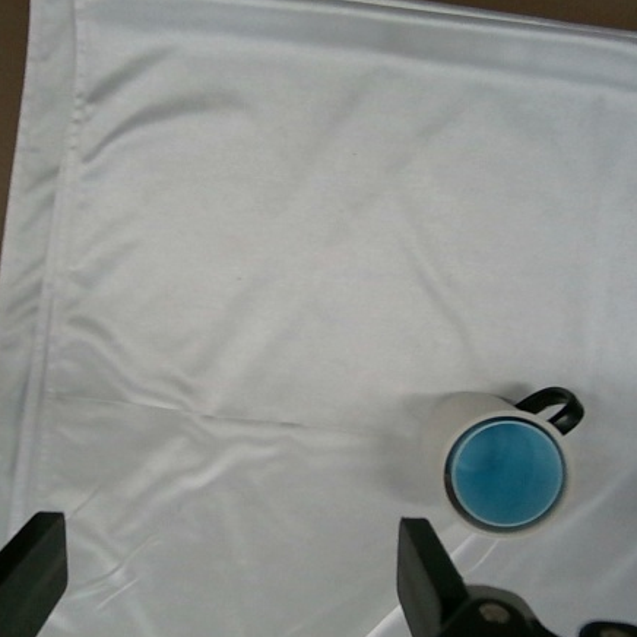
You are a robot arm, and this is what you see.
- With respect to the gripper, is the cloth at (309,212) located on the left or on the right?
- Right, that's it.
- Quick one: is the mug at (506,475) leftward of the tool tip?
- Nope.
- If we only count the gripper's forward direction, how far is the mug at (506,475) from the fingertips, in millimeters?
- Close to 257 millimeters.
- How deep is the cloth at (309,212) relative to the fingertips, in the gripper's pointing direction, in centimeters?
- About 32.3 centimeters along the axis.
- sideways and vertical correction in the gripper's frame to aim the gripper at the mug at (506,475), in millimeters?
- The gripper should go 189 millimeters to the right and 71 millimeters down.
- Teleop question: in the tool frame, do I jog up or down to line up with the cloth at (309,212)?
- Move up.
